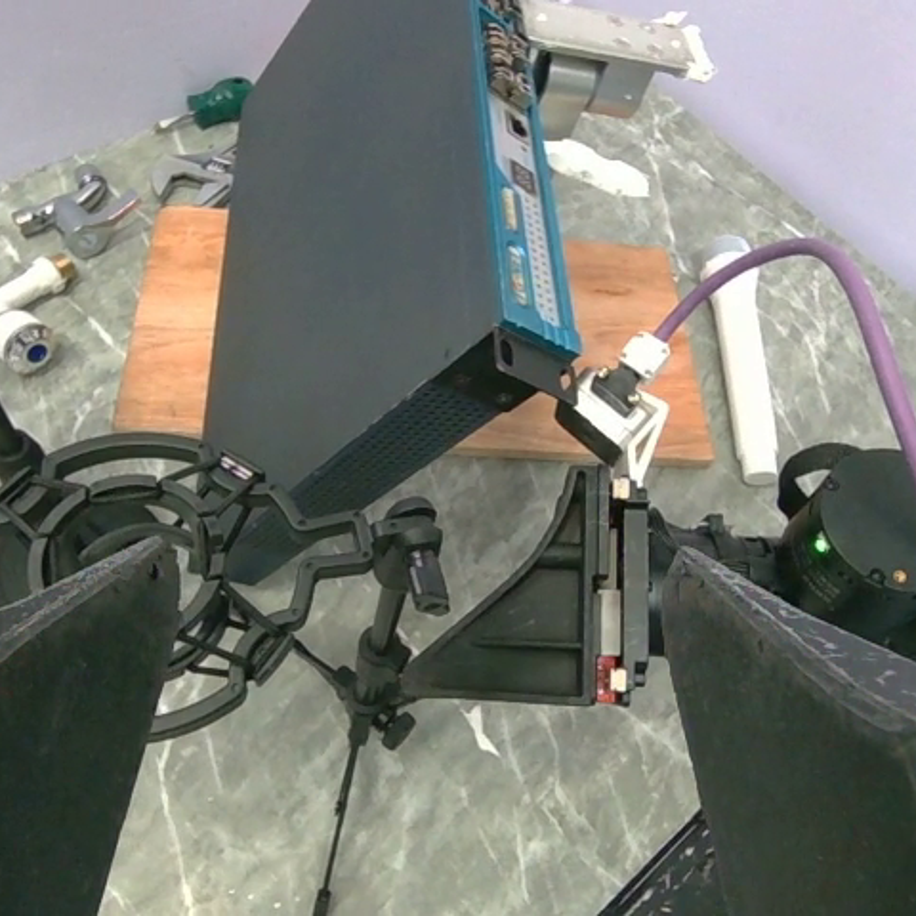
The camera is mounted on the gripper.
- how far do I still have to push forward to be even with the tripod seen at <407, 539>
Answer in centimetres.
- 6.3 cm
